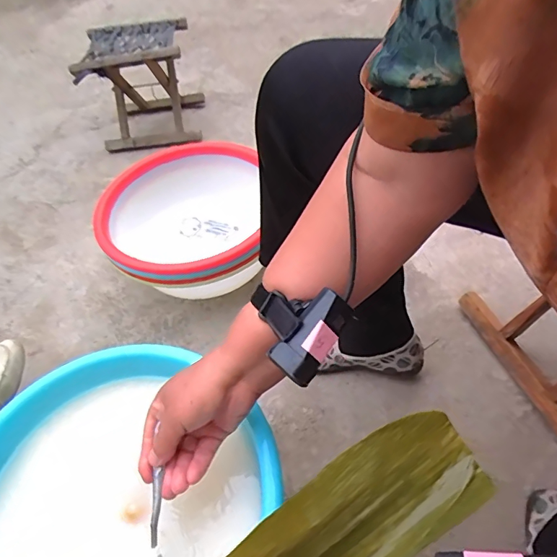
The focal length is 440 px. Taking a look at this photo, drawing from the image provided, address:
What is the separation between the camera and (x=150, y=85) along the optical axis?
4.601ft

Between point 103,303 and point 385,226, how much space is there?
29.88 inches

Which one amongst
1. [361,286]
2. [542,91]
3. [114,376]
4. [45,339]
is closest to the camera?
[542,91]

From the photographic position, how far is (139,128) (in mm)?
1467

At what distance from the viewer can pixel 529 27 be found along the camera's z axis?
0.202 m

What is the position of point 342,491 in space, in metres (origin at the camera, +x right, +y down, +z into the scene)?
(0.045, 0.149, 0.310)

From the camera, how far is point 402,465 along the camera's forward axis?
31.0 centimetres

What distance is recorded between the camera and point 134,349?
0.522m

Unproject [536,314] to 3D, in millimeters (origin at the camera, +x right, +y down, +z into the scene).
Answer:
(432, 61, 742)

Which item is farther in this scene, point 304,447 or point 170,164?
point 170,164

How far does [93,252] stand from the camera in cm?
105.5

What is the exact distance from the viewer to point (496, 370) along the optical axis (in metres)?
0.770

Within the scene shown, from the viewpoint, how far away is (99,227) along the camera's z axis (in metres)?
0.809

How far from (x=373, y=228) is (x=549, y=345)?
0.619 meters

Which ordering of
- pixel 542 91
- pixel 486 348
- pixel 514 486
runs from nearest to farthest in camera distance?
pixel 542 91 → pixel 514 486 → pixel 486 348

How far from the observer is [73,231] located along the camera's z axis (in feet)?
3.626

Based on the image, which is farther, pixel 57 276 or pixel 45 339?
pixel 57 276

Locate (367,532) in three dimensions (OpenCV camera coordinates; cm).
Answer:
(6.2, 17.6, 30.7)

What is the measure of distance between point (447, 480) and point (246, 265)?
0.549 meters

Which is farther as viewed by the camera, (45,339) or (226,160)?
(226,160)

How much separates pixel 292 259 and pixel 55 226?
0.953 m

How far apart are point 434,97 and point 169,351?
0.393 meters

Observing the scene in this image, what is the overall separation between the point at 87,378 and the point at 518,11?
1.684 ft
